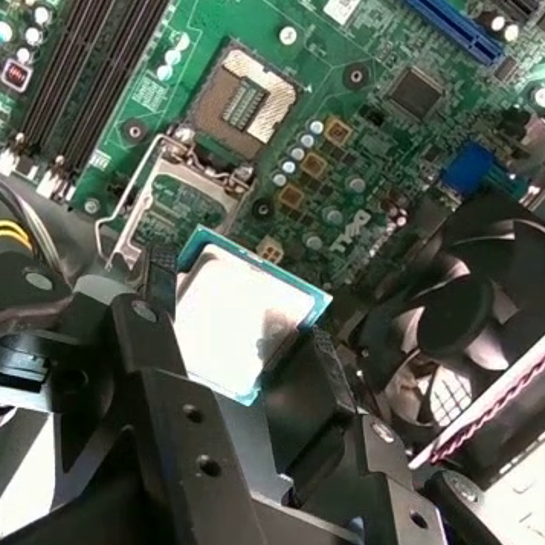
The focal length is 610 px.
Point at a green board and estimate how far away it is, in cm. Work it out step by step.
Position in the image: (336, 234)
Edge pixels: (341, 25), (341, 284)
Apparent size = 284 - 25 = 259 px
Physical size ≈ 12.7 cm
Distance = focal length · physical size / apparent size = 610 · 12.7 / 259 = 29.9 cm
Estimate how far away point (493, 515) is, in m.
0.12
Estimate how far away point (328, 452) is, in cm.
12.7
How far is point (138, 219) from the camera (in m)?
0.30
